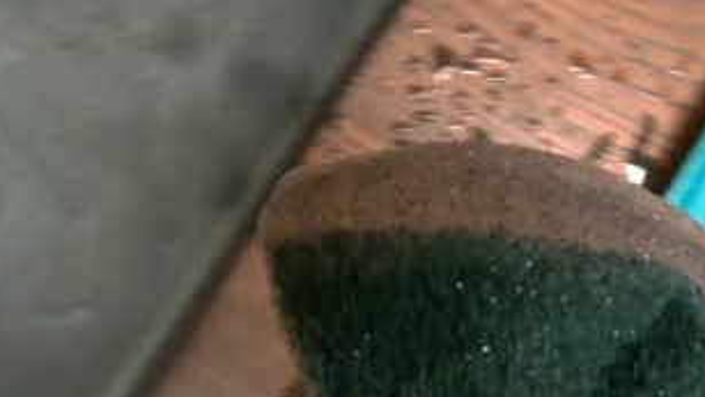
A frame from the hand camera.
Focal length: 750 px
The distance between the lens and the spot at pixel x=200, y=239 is 10 inches.
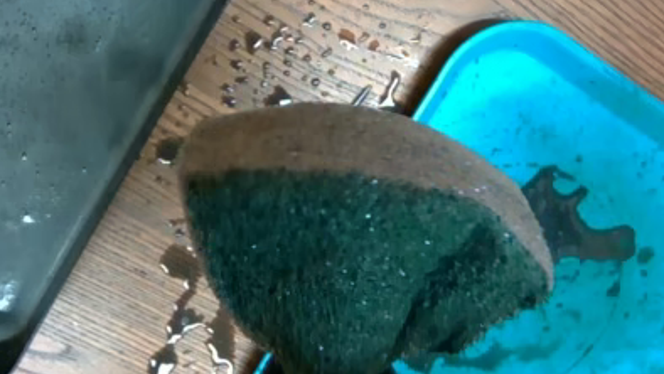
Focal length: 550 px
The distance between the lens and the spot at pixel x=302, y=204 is 3 inches.
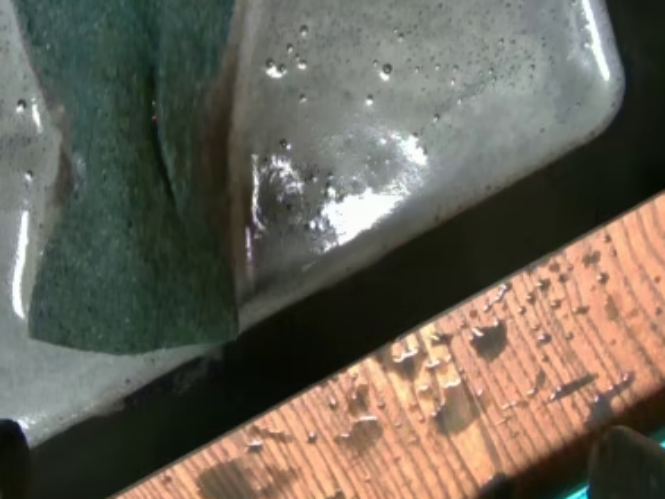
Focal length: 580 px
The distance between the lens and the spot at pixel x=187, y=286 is 6 inches.
